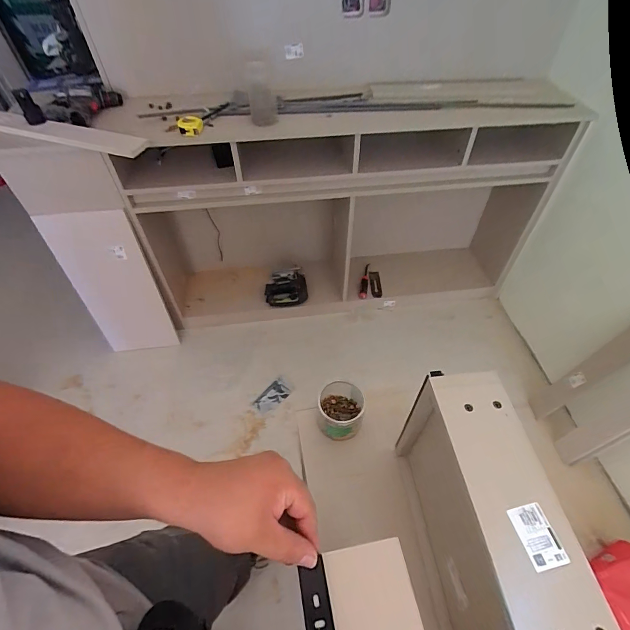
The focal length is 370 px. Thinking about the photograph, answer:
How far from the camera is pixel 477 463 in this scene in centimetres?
45.0

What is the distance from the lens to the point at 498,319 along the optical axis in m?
1.909

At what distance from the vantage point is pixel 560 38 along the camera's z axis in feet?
4.601

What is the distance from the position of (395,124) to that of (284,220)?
568mm

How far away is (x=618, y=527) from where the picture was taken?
4.282ft

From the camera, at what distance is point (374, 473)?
73.1cm

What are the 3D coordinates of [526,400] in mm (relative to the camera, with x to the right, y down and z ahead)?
(915, 369, 1587)

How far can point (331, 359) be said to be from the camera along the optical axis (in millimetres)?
1671

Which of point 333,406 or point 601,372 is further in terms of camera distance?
point 601,372

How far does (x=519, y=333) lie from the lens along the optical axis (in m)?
1.934

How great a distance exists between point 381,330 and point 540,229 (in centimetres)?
89.8

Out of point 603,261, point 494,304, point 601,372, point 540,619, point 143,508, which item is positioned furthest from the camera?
point 494,304

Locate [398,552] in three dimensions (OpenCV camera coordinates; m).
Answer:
(0.080, 0.229, 0.353)

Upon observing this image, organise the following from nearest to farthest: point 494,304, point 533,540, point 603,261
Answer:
point 533,540 → point 603,261 → point 494,304

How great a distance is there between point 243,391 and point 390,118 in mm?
1174

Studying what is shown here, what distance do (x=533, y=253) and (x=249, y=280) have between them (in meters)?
1.414

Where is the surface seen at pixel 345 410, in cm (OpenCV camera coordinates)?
(6.6, 20.8, 79.8)

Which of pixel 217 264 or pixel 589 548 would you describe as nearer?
pixel 589 548

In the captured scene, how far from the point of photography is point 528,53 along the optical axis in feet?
4.597

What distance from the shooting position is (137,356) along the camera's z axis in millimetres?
1725

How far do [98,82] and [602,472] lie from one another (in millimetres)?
2311

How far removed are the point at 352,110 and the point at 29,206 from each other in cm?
112.1
